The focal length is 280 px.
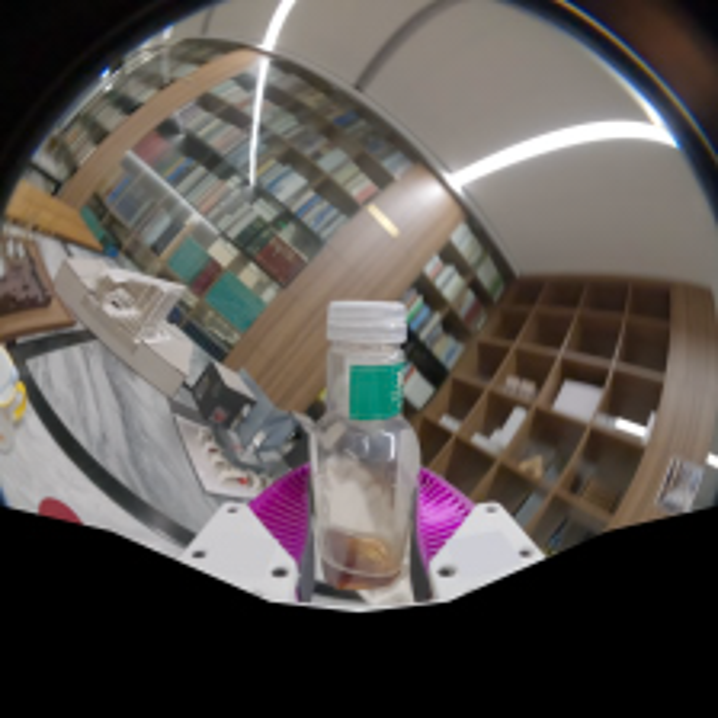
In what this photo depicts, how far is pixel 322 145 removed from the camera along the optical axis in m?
1.926

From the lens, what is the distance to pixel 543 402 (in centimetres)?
181.5

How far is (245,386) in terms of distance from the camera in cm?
60.5

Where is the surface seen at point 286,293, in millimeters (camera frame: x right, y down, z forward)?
(-559, -500, 2073)

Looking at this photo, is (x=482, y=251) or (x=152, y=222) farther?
(x=482, y=251)

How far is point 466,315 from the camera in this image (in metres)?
2.714

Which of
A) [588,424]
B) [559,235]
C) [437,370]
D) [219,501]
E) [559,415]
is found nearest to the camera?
[219,501]

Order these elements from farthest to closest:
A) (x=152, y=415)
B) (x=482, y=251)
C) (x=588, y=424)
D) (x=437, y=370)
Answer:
(x=437, y=370) > (x=482, y=251) > (x=588, y=424) > (x=152, y=415)

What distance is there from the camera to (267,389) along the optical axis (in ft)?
6.928

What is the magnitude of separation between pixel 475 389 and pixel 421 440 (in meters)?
0.768

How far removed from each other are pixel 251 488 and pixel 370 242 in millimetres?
2144

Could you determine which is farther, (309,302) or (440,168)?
(440,168)

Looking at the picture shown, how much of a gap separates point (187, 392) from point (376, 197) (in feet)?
7.306

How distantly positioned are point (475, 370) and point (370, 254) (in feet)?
5.341

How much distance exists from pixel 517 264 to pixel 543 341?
1.009 m

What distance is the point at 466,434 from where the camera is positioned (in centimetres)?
222.1

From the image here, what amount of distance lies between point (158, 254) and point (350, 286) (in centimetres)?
163.5

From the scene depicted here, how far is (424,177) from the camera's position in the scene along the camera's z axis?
7.614 ft

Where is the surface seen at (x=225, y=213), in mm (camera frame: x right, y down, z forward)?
(-1047, -1138, 1801)

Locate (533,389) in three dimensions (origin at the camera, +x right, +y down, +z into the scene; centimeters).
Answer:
(137.6, 24.6, 189.9)

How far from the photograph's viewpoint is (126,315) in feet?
1.739

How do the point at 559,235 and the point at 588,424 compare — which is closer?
the point at 588,424

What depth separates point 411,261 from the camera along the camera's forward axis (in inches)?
94.54
